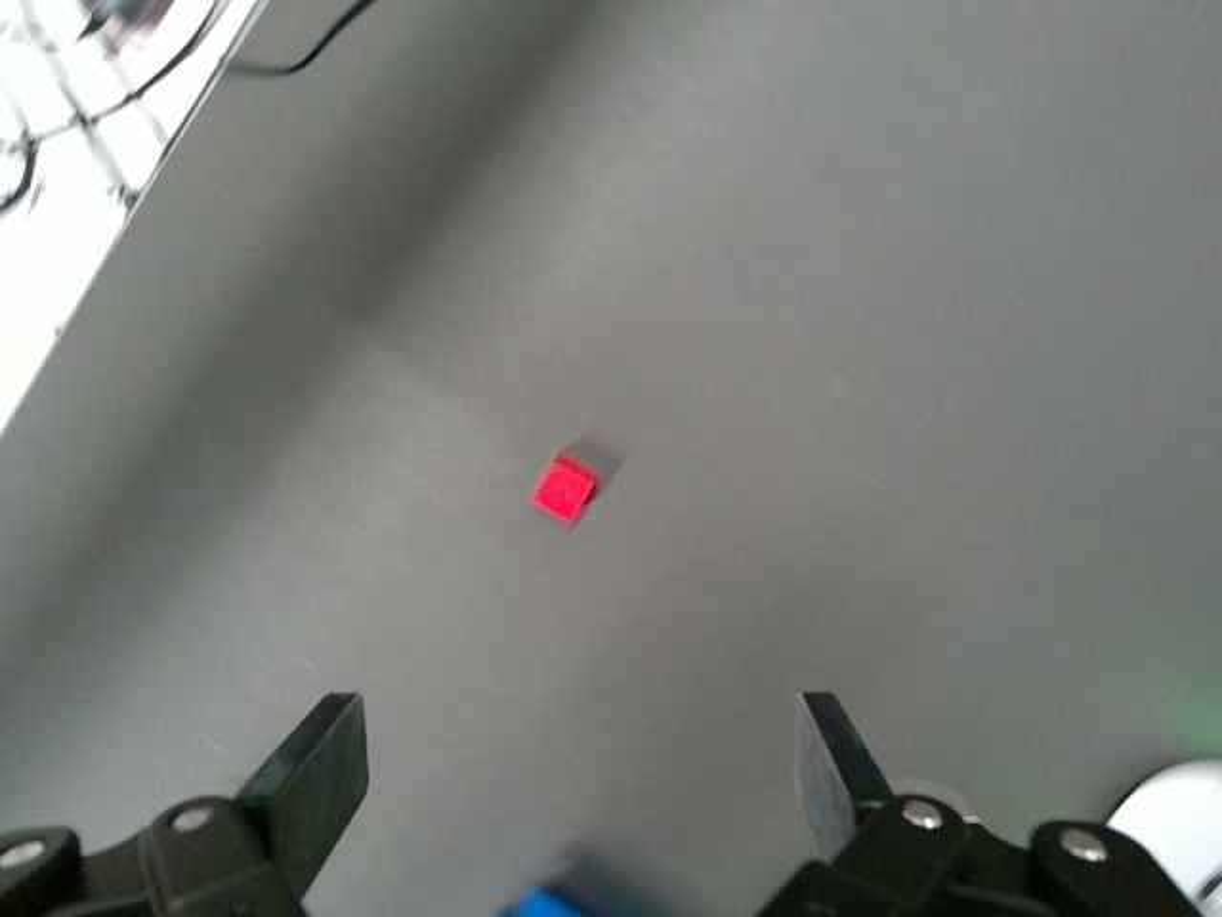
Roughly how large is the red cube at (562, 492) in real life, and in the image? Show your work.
Real span ≈ 4.4 cm
Endpoints: (551, 512), (579, 464)
Span in the image = sqrt((579 - 551)^2 + (512 - 464)^2) = 56 px
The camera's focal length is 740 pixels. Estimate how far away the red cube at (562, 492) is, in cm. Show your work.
Distance from the camera = focal length * real span / span in the image = 740 * 4.4 / 56 = 58.1 cm
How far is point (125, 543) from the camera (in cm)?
62.7
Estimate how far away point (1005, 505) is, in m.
0.581
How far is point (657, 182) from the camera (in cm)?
54.7
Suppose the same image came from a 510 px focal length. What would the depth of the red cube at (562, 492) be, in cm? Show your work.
Distance from the camera = focal length * real span / span in the image = 510 * 4.4 / 56 = 40.1 cm
